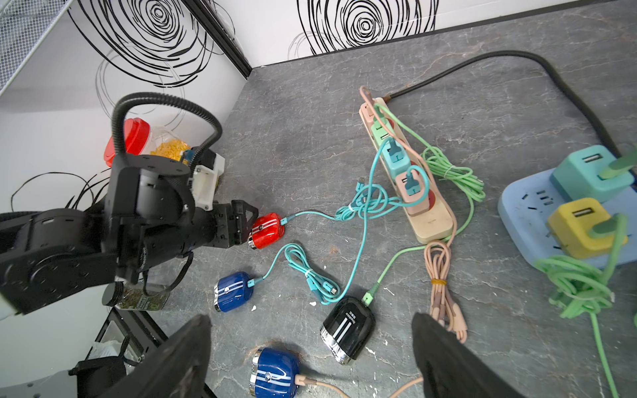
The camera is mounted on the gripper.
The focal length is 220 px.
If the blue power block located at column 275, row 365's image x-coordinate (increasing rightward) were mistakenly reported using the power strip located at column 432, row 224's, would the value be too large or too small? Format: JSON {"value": "too large"}
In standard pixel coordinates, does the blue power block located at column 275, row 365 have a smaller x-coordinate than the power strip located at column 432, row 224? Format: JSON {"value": "yes"}
